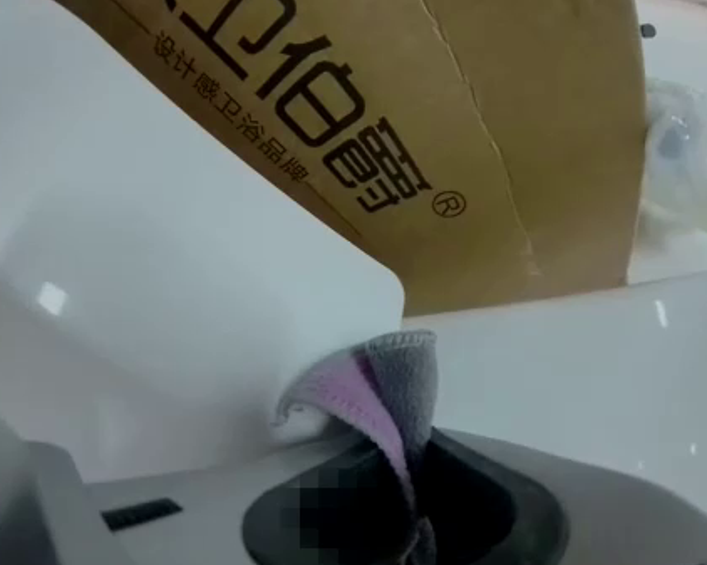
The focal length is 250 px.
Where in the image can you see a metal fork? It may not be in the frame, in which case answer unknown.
unknown

